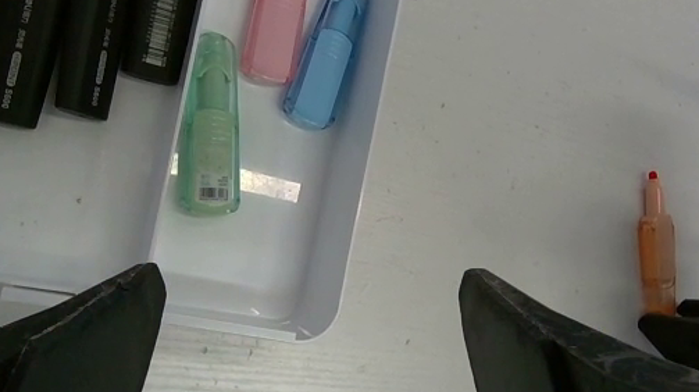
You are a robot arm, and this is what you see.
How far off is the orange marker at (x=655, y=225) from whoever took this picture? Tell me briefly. 0.377 m or so.
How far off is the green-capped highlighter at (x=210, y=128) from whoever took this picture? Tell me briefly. 0.250 m or so.
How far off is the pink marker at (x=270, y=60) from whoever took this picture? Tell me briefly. 0.263 m or so.
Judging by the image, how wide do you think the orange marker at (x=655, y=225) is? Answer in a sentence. I'd say 0.026 m.
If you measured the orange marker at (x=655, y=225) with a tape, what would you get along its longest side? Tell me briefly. Maybe 0.100 m.
